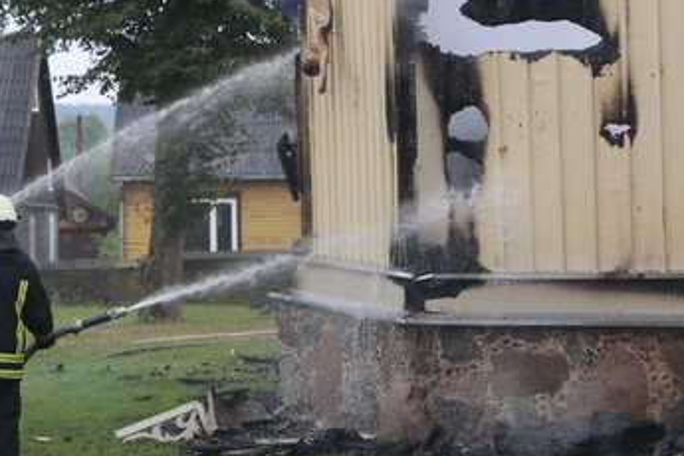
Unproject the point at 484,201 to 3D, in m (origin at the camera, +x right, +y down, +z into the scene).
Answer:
(0.91, -0.17, 11.16)

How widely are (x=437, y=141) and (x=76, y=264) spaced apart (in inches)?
849

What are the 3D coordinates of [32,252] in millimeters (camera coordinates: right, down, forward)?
(-8274, 661, 46696)

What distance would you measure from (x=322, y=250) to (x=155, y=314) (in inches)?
592

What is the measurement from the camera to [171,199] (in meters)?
28.9

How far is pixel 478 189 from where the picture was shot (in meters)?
11.2

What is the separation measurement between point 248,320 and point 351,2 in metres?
15.6

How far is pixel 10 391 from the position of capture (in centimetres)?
1055

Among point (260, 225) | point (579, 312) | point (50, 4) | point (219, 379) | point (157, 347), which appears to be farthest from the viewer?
point (260, 225)

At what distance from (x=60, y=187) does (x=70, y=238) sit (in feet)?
30.4

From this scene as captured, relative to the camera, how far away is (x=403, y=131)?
1127 centimetres

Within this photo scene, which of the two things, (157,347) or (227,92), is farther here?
(227,92)

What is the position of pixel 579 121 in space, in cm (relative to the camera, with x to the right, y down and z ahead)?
(150, -67, 1097)

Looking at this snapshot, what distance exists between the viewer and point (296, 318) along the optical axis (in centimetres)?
1384

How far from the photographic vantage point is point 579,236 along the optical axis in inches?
433

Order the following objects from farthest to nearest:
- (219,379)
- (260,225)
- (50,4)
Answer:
(260,225)
(50,4)
(219,379)

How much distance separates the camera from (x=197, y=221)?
29.8 m

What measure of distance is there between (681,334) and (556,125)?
1507 millimetres

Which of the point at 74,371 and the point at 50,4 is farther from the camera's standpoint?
the point at 50,4

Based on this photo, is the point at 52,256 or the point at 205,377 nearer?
the point at 205,377

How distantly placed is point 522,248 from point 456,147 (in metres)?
0.79

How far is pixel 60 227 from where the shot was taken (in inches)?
2173

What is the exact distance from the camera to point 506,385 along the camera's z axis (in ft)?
35.9
